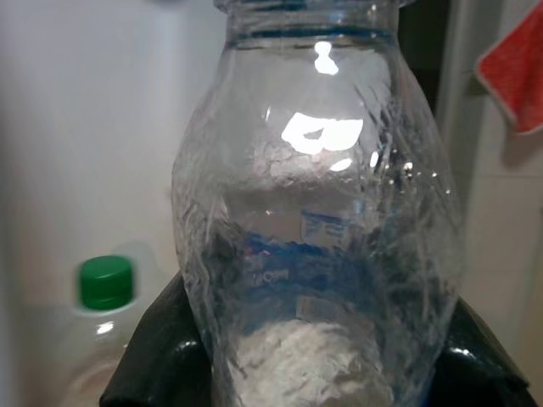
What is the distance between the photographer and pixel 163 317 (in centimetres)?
6.8

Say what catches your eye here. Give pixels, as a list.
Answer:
- green cap (106, 281)

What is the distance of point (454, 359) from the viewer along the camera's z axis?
0.212ft

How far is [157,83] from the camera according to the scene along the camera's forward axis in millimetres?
226

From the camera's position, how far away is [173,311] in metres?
0.07

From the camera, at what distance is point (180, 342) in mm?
62

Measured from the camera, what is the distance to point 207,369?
62 millimetres

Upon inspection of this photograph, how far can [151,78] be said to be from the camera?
0.734 feet

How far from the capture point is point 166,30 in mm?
222
